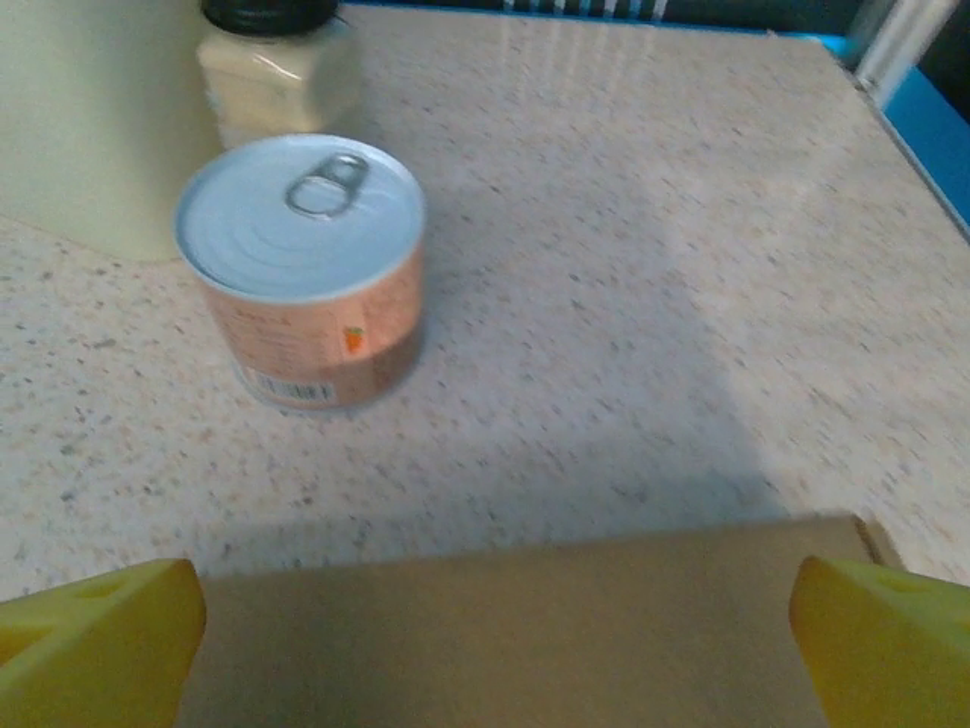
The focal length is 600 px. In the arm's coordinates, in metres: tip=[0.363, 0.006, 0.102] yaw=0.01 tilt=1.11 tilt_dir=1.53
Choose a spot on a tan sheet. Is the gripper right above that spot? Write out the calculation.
Tan sheet: at (516, 630)
Spot straight below the gripper: (471, 663)
Gap right in the image ≈ 0.010 m
Gap up in the image ≈ 0.008 m
Image right, in the arm's axes = (cos(yaw), sin(yaw)) = (cos(0.01), sin(0.01)) = (1.000, 0.010)
Image up, in the arm's axes = (-sin(yaw), cos(yaw)) = (-0.010, 1.000)
Move = gap right × image right + gap up × image up = 0.010 × (1.000, 0.010) + 0.008 × (-0.010, 1.000) = (0.010, 0.008) m
Target = tip + move = (0.363, 0.006) + (0.010, 0.008) = (0.373, 0.014) m
Distance to move = √(0.010² + 0.008²) = 0.013 m
Lined up (within 0.02 m)? 0.013 < 0.02, so yes
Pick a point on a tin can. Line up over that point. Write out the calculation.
Tin can: at (303, 273)
Spot straight below the gripper: (471, 663)
Gap right in the image ≈ -0.051 m
Gap up in the image ≈ 0.095 m
Image right, in the arm's axes = (cos(yaw), sin(yaw)) = (cos(0.01), sin(0.01)) = (1.000, 0.010)
Image up, in the arm's axes = (-sin(yaw), cos(yaw)) = (-0.010, 1.000)
Move = gap right × image right + gap up × image up = -0.051 × (1.000, 0.010) + 0.095 × (-0.010, 1.000) = (-0.052, 0.094) m
Target = tip + move = (0.363, 0.006) + (-0.052, 0.094) = (0.311, 0.100) m
Distance to move = √((-0.052)² + 0.094²) = 0.107 m
Lined up already (within 0.02 m)? 0.107 ≥ 0.02, so no
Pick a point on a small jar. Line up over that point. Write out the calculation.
Small jar: at (273, 69)
Spot straight below the gripper: (471, 663)
Gap right in the image ≈ -0.068 m
Gap up in the image ≈ 0.160 m
Image right, in the arm's axes = (cos(yaw), sin(yaw)) = (cos(0.01), sin(0.01)) = (1.000, 0.010)
Image up, in the arm's axes = (-sin(yaw), cos(yaw)) = (-0.010, 1.000)
Move = gap right × image right + gap up × image up = -0.068 × (1.000, 0.010) + 0.160 × (-0.010, 1.000) = (-0.070, 0.159) m
Target = tip + move = (0.363, 0.006) + (-0.070, 0.159) = (0.293, 0.165) m
Distance to move = √((-0.070)² + 0.159²) = 0.174 m
Lined up already (within 0.02 m)? 0.174 ≥ 0.02, so no
